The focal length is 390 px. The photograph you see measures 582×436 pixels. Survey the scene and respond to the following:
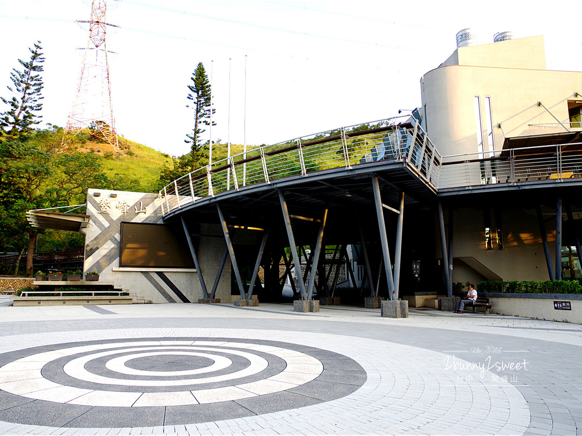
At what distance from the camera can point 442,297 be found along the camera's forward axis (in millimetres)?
19885

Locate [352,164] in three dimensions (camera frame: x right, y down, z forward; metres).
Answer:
(2.23, -1.97, 14.28)

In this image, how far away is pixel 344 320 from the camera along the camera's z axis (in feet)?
46.4

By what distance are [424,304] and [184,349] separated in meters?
17.0

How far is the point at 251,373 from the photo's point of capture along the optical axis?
594cm

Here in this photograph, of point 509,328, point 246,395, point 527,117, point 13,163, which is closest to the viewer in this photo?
point 246,395

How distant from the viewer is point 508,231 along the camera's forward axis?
21969mm

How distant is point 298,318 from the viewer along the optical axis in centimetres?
1471

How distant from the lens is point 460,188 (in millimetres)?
18759

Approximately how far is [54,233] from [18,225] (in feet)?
25.7

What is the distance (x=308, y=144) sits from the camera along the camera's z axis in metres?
14.9

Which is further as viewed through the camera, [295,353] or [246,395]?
[295,353]

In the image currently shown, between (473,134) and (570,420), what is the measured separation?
2097 centimetres

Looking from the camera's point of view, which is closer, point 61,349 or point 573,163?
point 61,349

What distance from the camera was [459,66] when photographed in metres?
22.9

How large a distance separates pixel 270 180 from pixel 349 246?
35.2 metres

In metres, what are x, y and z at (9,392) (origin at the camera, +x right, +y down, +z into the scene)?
(-3.59, 2.22, 4.82)

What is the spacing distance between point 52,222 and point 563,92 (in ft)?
106

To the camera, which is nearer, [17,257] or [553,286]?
[553,286]

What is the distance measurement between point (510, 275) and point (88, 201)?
82.7 feet

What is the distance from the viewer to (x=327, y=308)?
66.5ft

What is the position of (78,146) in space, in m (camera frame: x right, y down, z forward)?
(-33.27, -11.23, 59.51)

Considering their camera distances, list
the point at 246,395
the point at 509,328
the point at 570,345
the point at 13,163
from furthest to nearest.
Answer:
the point at 13,163 > the point at 509,328 > the point at 570,345 > the point at 246,395
